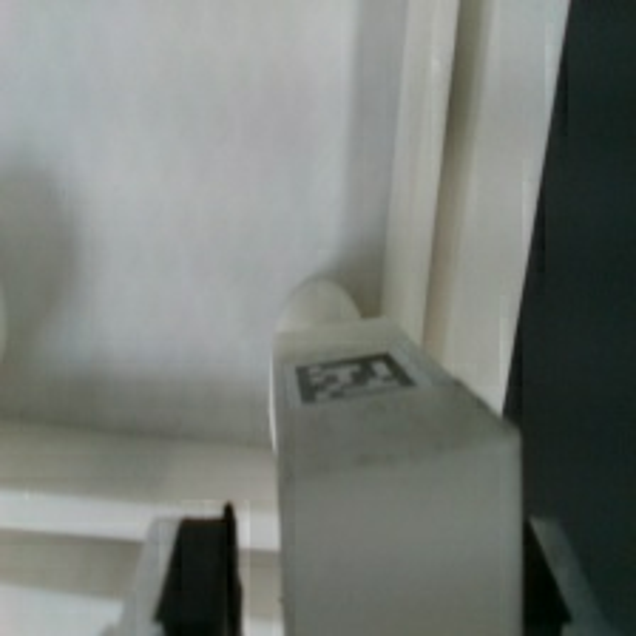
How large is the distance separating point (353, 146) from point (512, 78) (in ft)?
0.154

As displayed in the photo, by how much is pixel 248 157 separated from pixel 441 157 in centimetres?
5.8

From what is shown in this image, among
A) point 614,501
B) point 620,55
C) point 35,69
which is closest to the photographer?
point 35,69

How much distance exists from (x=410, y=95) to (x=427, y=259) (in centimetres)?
3.1

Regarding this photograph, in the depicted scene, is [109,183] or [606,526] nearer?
[109,183]

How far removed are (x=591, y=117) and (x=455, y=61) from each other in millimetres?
64

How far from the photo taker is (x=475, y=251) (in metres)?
0.123

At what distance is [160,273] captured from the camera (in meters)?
0.140

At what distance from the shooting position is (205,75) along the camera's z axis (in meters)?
0.134

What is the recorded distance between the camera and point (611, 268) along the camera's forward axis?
160mm

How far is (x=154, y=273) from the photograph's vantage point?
140 millimetres

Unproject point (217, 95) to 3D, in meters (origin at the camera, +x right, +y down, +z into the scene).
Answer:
(-0.032, -0.037, 0.135)

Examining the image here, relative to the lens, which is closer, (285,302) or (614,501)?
(285,302)

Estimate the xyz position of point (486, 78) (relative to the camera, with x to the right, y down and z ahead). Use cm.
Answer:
(4.3, -3.4, 11.7)

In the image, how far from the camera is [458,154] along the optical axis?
120mm

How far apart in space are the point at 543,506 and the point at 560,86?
8.7cm

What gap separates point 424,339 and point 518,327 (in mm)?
52

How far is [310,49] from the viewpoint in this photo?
0.136m

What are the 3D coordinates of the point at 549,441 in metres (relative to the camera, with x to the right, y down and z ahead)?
(0.084, 0.027, 0.167)

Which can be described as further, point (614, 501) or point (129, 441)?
point (614, 501)

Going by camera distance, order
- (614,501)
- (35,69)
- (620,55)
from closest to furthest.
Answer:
(35,69)
(620,55)
(614,501)

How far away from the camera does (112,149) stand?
0.439 feet

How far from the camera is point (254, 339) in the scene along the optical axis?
0.146 m
